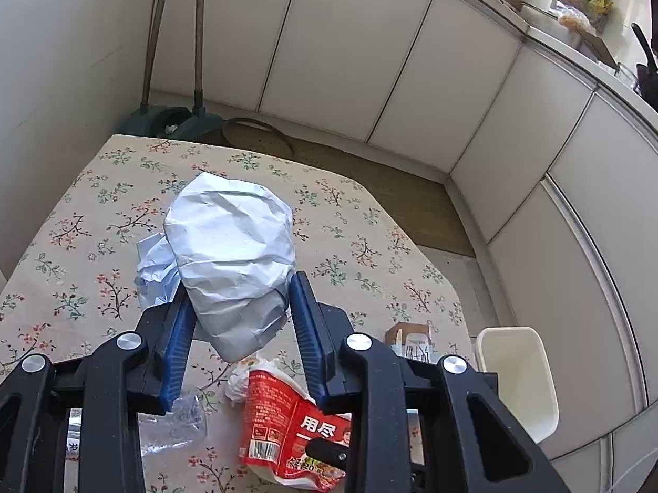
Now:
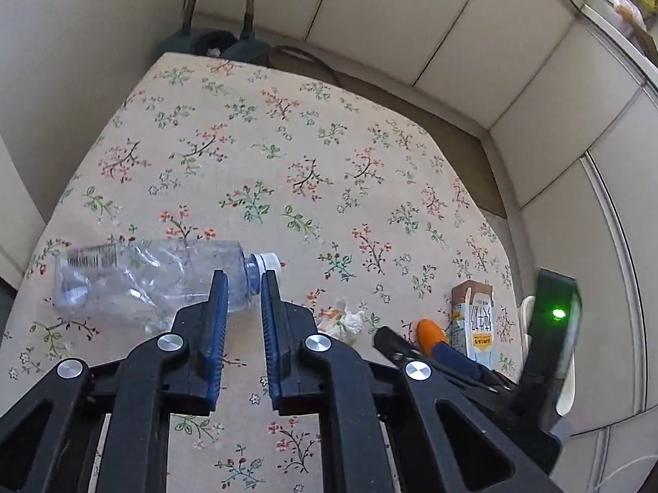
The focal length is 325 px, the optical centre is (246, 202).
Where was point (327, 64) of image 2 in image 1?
[281, 132]
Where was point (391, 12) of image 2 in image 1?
[337, 73]
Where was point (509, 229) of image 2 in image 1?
[478, 266]
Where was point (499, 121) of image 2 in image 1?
[459, 163]
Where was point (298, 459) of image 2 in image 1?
[219, 491]
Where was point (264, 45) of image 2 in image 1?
[216, 119]
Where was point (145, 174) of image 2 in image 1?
[86, 242]
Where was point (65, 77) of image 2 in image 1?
[29, 156]
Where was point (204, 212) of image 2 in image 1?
[133, 275]
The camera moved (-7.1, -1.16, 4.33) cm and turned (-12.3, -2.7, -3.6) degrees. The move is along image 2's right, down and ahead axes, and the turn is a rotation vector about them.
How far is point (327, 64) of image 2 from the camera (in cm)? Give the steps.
Match in image 1: (281, 132)
Lens distortion: too large to triangulate
Estimated depth ≈ 99.3 cm
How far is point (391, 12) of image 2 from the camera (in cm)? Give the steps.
Match in image 1: (337, 73)
Lens distortion: too large to triangulate
Estimated depth ≈ 76.9 cm
